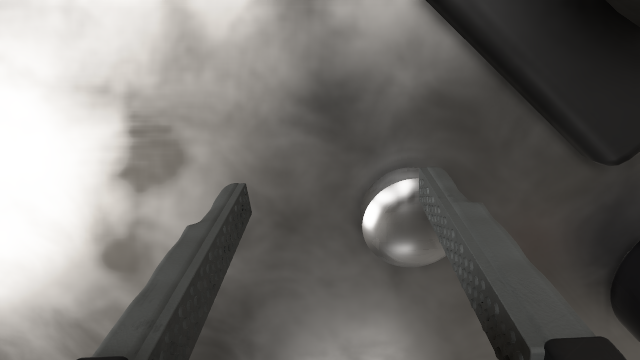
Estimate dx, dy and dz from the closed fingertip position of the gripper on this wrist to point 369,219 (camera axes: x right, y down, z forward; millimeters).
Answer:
(22, 17, 33)

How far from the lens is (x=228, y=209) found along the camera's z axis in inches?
5.62

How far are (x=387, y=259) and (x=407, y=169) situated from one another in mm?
56

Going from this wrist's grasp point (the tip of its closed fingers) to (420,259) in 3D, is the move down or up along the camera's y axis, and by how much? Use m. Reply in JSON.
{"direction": "down", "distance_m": 0.042}

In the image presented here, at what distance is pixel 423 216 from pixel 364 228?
3.4 centimetres

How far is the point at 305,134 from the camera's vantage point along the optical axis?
20.3cm

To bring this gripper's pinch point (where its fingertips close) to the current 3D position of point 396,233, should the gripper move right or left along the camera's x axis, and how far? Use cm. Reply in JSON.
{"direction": "right", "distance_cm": 3.8}

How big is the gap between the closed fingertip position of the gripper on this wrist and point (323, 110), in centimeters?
5.3

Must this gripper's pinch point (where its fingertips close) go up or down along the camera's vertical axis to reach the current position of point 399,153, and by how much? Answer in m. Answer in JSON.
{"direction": "up", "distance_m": 0.021}

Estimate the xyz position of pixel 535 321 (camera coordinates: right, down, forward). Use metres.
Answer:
(0.046, 0.030, 0.075)

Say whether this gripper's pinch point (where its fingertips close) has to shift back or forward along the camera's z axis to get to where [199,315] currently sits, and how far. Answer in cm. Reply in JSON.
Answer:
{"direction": "back", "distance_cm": 6.3}

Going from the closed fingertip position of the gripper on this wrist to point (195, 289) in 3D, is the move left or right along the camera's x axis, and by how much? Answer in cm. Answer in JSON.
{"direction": "left", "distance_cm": 4.3}

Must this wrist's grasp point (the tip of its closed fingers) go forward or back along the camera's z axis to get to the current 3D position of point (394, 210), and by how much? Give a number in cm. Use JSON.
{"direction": "forward", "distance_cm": 2.6}

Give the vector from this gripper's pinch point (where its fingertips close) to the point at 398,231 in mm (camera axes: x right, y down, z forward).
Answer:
(39, 24, 31)

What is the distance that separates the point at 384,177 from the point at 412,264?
0.182 feet

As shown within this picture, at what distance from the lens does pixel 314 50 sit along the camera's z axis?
0.184 metres

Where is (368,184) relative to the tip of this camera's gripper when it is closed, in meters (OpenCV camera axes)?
(0.024, -0.003, 0.046)

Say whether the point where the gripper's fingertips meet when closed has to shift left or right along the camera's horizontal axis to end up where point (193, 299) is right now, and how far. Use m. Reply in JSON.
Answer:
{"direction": "left", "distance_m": 0.043}

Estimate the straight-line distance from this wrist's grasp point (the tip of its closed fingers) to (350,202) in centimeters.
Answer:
5.4

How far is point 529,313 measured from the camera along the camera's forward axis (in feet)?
0.255
